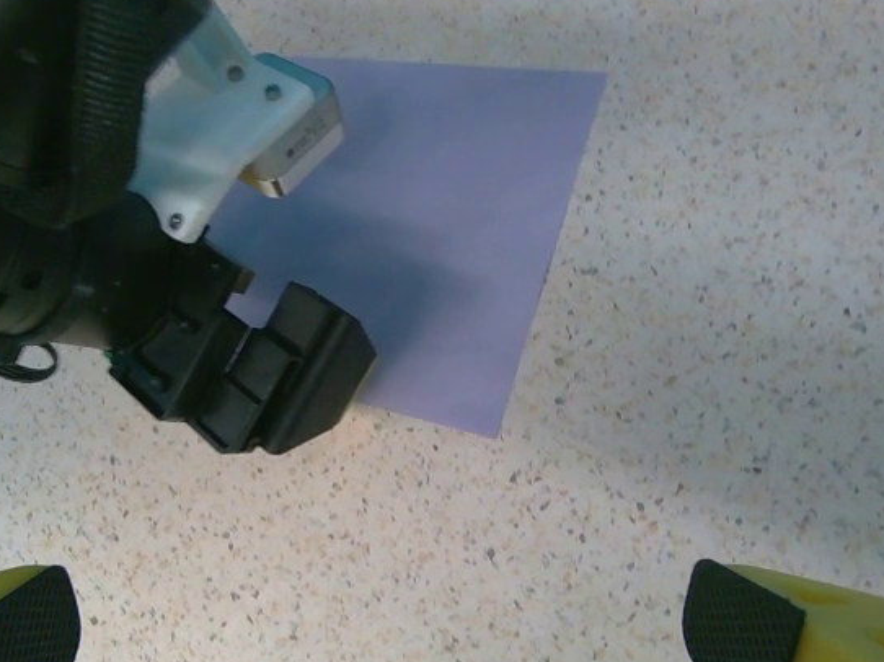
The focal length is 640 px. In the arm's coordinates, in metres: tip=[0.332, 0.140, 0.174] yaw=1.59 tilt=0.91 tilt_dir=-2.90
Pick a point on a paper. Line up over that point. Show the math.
Paper: pixel (426, 227)
Where the gripper would land: (502, 626)
Offset right in the picture ≈ -0.021 m
Offset up in the picture ≈ 0.181 m
Picture right, in the arm's axes = (cos(yaw), sin(yaw)) = (cos(1.59), sin(1.59)) = (-0.019, 1.000)
Picture up, in the arm's axes = (-sin(yaw), cos(yaw)) = (-1.000, -0.019)
Move = offset right * picture right + offset up * picture up = -0.021 * (-0.019, 1.000) + 0.181 * (-1.000, -0.019) = (-0.181, -0.024) m
Target = tip + move = (0.332, 0.140) + (-0.181, -0.024) = (0.151, 0.116) m
Distance to move = sqrt((-0.181)^2 + (-0.024)^2) = 0.183 m
Lined up before moving (within 0.02 m)? 0.183 >= 0.02, so no
